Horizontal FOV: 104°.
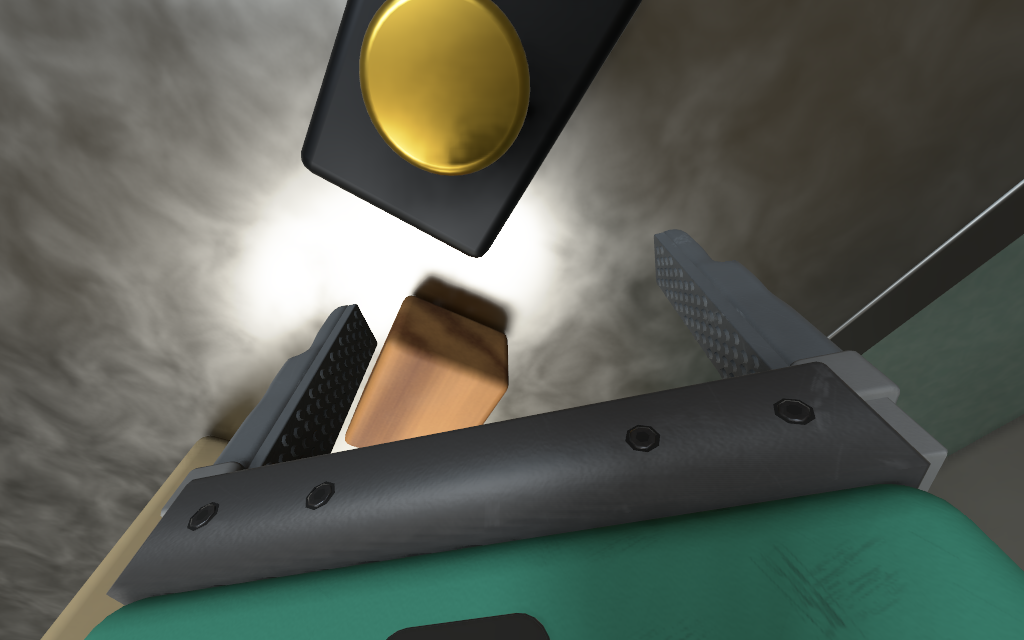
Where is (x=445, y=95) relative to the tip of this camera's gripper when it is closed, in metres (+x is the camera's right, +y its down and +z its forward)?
(-0.019, -0.063, -0.021)

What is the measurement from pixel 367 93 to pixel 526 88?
2.04 inches

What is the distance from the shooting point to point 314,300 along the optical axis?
0.28 m

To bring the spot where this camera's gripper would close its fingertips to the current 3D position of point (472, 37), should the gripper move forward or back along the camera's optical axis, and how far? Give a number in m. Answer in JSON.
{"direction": "back", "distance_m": 0.029}

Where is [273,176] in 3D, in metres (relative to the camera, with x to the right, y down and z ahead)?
(-0.139, -0.084, 0.235)

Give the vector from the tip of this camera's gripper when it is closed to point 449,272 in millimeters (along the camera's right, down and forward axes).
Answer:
(-40, -22, 119)

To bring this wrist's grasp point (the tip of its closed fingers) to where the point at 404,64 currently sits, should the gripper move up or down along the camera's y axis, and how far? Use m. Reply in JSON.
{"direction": "up", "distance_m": 0.070}

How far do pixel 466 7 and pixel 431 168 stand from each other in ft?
0.16

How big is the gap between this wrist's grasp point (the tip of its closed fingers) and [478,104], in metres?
0.06

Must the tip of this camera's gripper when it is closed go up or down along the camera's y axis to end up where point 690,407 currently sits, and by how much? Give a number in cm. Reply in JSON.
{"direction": "down", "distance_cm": 2.3}

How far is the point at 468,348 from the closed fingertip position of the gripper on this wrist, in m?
0.11

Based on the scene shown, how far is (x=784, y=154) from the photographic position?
0.771 ft

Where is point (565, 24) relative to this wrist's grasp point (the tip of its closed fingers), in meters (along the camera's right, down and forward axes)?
(0.023, -0.106, 0.006)

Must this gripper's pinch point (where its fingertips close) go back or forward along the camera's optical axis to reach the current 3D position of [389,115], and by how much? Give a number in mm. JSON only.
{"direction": "back", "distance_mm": 18}

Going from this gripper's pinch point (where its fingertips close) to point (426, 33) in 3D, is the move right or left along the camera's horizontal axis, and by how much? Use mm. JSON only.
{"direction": "left", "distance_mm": 24}

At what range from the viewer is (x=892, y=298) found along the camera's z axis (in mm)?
289

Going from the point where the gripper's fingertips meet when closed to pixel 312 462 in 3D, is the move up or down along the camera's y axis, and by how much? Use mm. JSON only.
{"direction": "down", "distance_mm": 35}

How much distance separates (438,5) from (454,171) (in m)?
0.05

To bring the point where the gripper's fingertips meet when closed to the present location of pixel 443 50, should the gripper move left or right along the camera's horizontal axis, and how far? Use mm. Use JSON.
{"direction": "left", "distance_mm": 19}

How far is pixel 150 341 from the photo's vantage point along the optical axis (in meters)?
0.30
